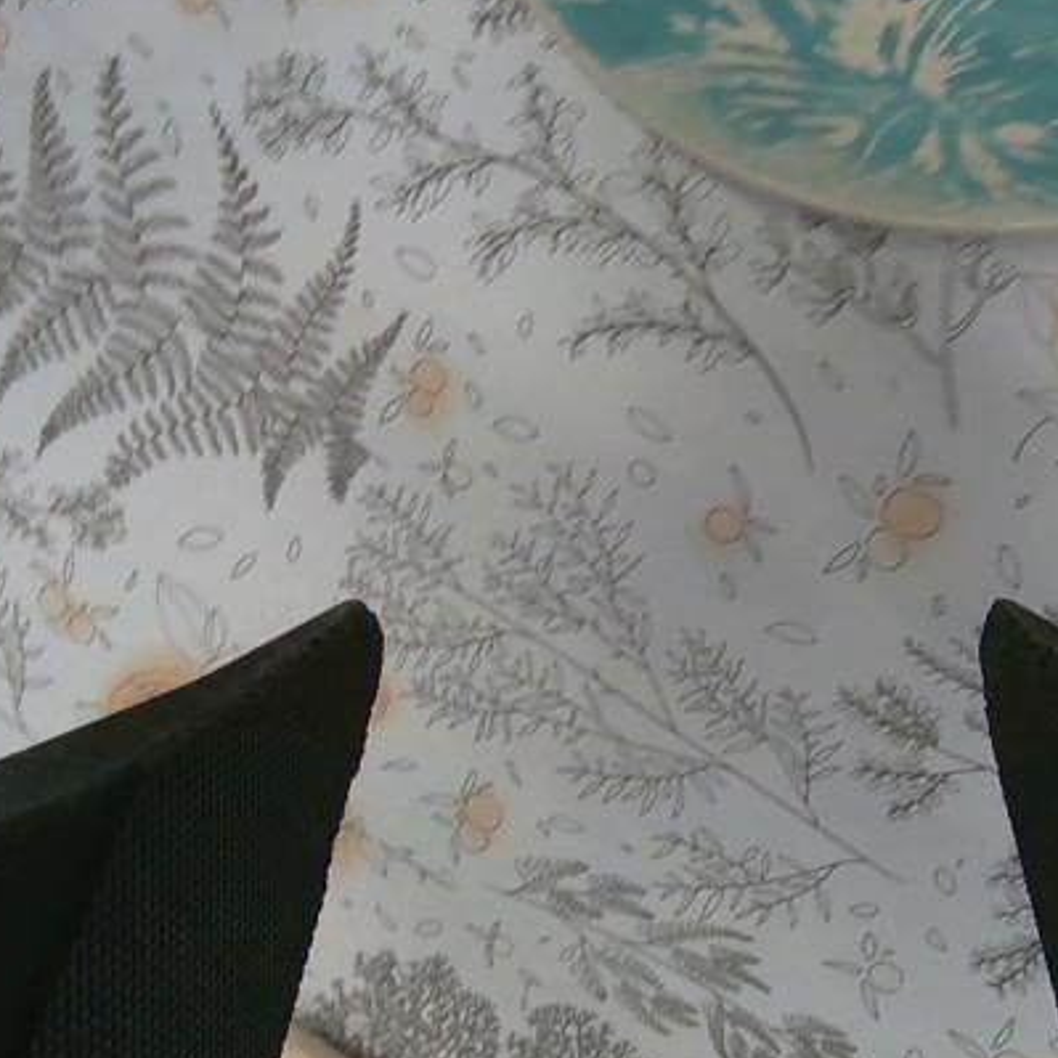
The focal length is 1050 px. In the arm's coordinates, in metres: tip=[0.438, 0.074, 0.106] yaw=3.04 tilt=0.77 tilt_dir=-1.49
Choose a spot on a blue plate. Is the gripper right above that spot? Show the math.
Blue plate: pixel (910, 33)
Going straight down, the gripper lands at: (749, 527)
Error right in the picture ≈ 0.034 m
Error up in the picture ≈ 0.102 m
Picture right, in the arm's axes = (cos(yaw), sin(yaw)) = (cos(3.04), sin(3.04)) = (-0.995, 0.101)
Picture up, in the arm's axes = (-sin(yaw), cos(yaw)) = (-0.101, -0.995)
Move = error right × picture right + error up × picture up = 0.034 × (-0.995, 0.101) + 0.102 × (-0.101, -0.995) = (-0.044, -0.098) m
Goal = tip + move = (0.438, 0.074) + (-0.044, -0.098) = (0.394, -0.024) m
Length of the move = √((-0.044)² + (-0.098)²) = 0.107 m
Lined up (within 0.02 m)? 0.107 ≥ 0.02, so no
